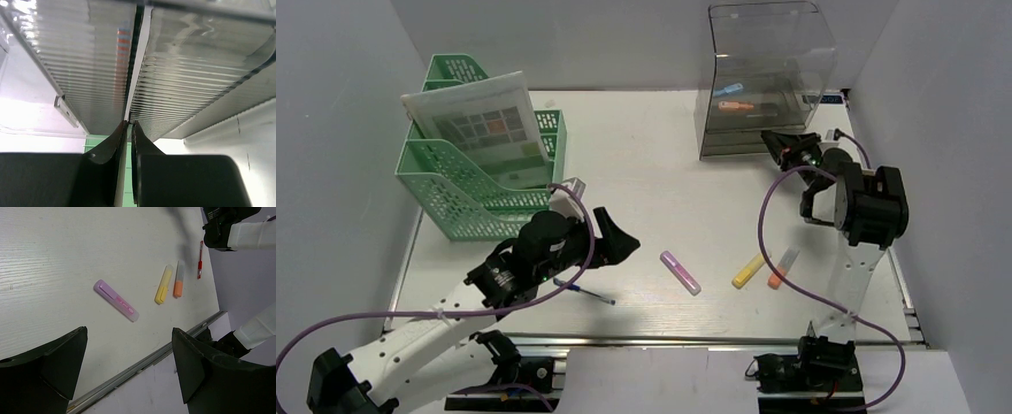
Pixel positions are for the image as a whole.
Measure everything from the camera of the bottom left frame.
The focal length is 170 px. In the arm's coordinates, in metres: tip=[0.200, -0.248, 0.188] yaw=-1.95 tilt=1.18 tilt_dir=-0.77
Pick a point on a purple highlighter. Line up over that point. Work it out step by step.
Purple highlighter: at (117, 300)
Where the gripper would land: (60, 333)
Error right in the picture ≈ 0.098 m
Error up in the picture ≈ 0.065 m
Picture right, in the arm's axes = (cos(yaw), sin(yaw)) = (cos(-1.95), sin(-1.95)) = (-0.370, -0.929)
Picture up, in the arm's axes = (-sin(yaw), cos(yaw)) = (0.929, -0.370)
Move = error right × picture right + error up × picture up = 0.098 × (-0.370, -0.929) + 0.065 × (0.929, -0.370) = (0.024, -0.115) m
Target = tip + move = (0.200, -0.248) + (0.024, -0.115) = (0.224, -0.363) m
Length of the move = √(0.024² + (-0.115)²) = 0.117 m
Lined up already (within 0.02 m)? 0.117 ≥ 0.02, so no
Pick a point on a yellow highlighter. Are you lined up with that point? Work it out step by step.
Yellow highlighter: at (163, 290)
Where the gripper would land: (60, 333)
Error right in the picture ≈ 0.239 m
Error up in the picture ≈ 0.109 m
Picture right, in the arm's axes = (cos(yaw), sin(yaw)) = (cos(-1.95), sin(-1.95)) = (-0.370, -0.929)
Picture up, in the arm's axes = (-sin(yaw), cos(yaw)) = (0.929, -0.370)
Move = error right × picture right + error up × picture up = 0.239 × (-0.370, -0.929) + 0.109 × (0.929, -0.370) = (0.013, -0.262) m
Target = tip + move = (0.200, -0.248) + (0.013, -0.262) = (0.213, -0.510) m
Length of the move = √(0.013² + (-0.262)²) = 0.262 m
Lined up (within 0.02 m)? 0.262 ≥ 0.02, so no
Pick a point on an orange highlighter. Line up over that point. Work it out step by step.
Orange highlighter: at (178, 280)
Where the gripper would land: (60, 333)
Error right in the picture ≈ 0.307 m
Error up in the picture ≈ 0.153 m
Picture right, in the arm's axes = (cos(yaw), sin(yaw)) = (cos(-1.95), sin(-1.95)) = (-0.370, -0.929)
Picture up, in the arm's axes = (-sin(yaw), cos(yaw)) = (0.929, -0.370)
Move = error right × picture right + error up × picture up = 0.307 × (-0.370, -0.929) + 0.153 × (0.929, -0.370) = (0.029, -0.342) m
Target = tip + move = (0.200, -0.248) + (0.029, -0.342) = (0.229, -0.590) m
Length of the move = √(0.029² + (-0.342)²) = 0.343 m
Lined up already (within 0.02 m)? 0.343 ≥ 0.02, so no
